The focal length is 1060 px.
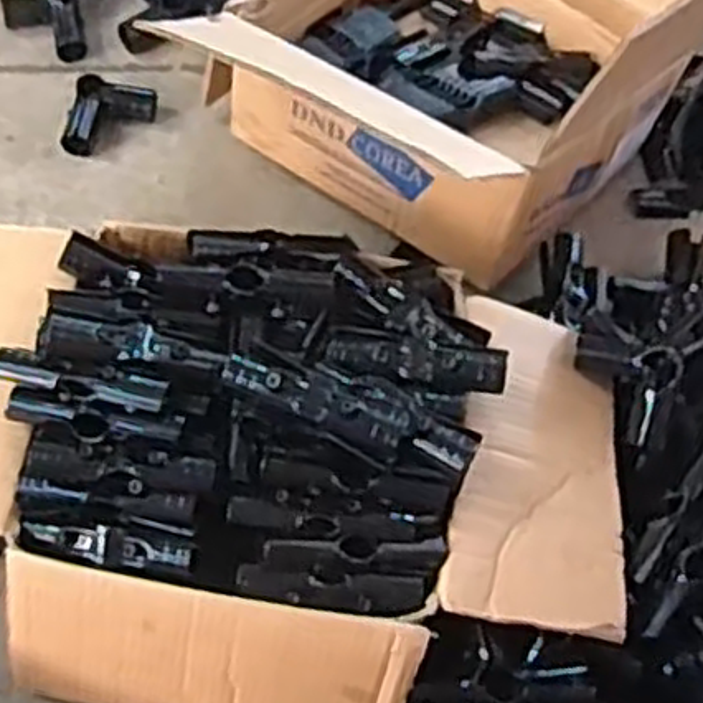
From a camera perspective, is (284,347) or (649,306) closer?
(284,347)

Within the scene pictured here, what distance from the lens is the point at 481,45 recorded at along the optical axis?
1.109 metres

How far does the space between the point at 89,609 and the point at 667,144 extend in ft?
2.506

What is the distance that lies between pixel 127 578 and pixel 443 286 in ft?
1.112

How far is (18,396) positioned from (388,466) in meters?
0.268

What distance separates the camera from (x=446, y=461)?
75.1 centimetres

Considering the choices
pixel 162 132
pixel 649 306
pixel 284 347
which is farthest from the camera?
pixel 162 132

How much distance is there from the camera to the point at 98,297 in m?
0.798

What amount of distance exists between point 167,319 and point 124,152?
0.337 meters

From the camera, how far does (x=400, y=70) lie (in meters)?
1.055

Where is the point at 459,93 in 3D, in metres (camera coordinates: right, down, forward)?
(0.098, -0.239, 1.048)

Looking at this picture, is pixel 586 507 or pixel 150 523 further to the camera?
pixel 586 507

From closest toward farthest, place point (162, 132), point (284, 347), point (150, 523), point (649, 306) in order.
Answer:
point (150, 523) → point (284, 347) → point (649, 306) → point (162, 132)

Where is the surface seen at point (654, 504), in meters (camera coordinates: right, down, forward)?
(0.233, 0.120, 0.842)

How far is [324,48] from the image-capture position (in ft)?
3.484

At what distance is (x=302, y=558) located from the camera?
2.400ft

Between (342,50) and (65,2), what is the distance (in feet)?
1.002

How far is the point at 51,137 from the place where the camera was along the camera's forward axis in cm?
107.4

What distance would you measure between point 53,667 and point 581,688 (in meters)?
0.390

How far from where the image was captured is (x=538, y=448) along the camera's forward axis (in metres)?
0.835

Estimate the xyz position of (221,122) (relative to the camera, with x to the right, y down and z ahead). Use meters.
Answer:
(-0.133, -0.228, 1.096)

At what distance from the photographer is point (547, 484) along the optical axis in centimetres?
81.8

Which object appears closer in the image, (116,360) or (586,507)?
(116,360)
